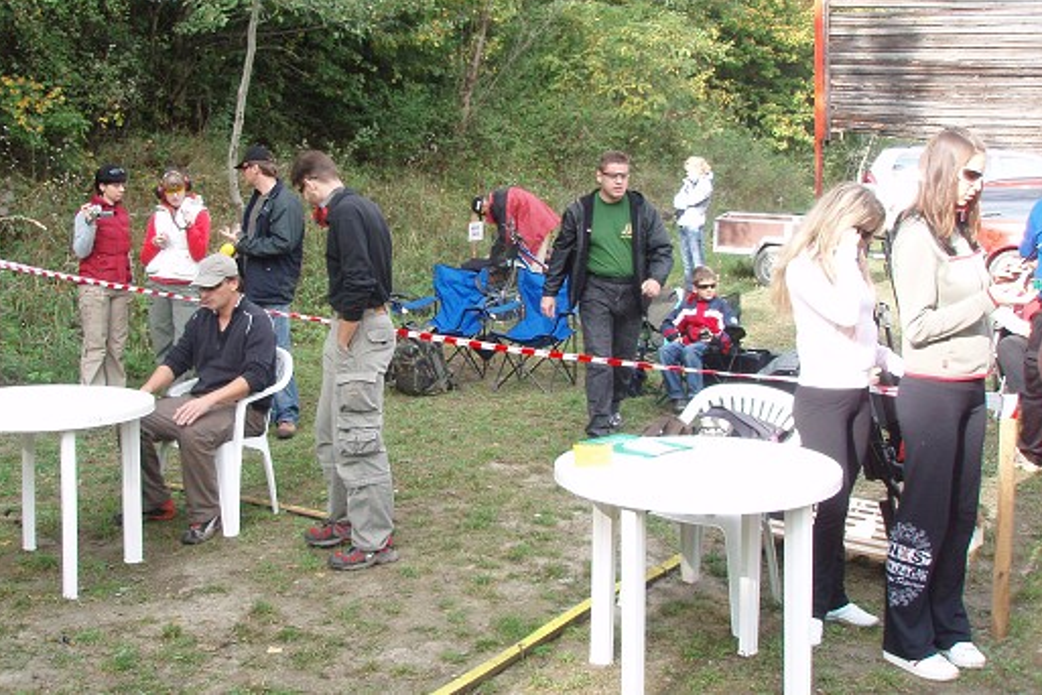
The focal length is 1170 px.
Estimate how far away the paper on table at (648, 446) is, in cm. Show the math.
Edge pixels: (612, 443), (692, 447)
Real size ≈ 27.8 cm
Size in the image = √((692 - 612)² + (447 - 443)²) = 80 px
Depth = focal length · real size / size in the image = 1170 · 27.8 / 80 = 406.6 cm
